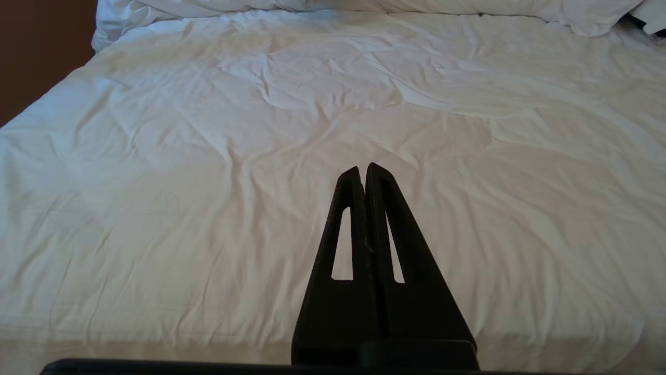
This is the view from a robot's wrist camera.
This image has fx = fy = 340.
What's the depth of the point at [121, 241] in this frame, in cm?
Close to 45.7 cm.
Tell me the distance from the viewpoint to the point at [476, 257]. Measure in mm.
Roughly 425 mm from the viewpoint.
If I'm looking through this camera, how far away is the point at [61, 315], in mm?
The depth is 406 mm.
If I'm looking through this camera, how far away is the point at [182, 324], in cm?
The depth is 39.6 cm.
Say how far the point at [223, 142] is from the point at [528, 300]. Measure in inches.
The distance is about 20.9 in.
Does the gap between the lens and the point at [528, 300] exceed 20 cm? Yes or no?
Yes.
